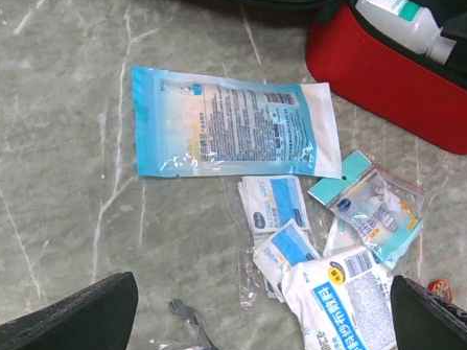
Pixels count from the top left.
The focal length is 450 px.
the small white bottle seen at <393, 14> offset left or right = Right 110 mm
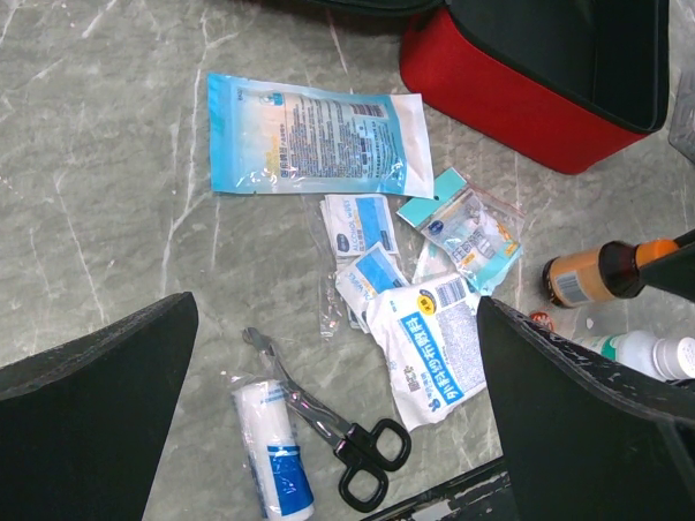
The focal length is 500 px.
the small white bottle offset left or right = Right 225 mm
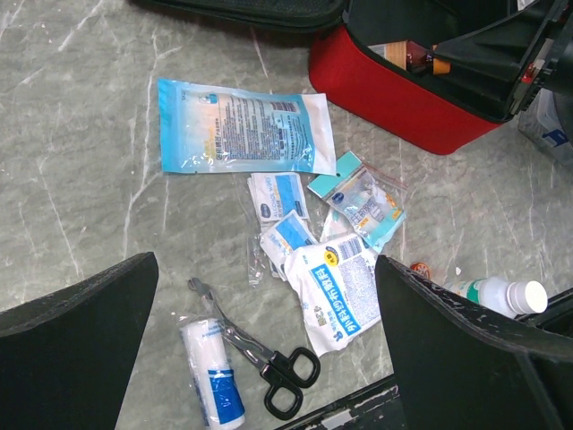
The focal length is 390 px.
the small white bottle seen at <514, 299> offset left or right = Right 220 mm
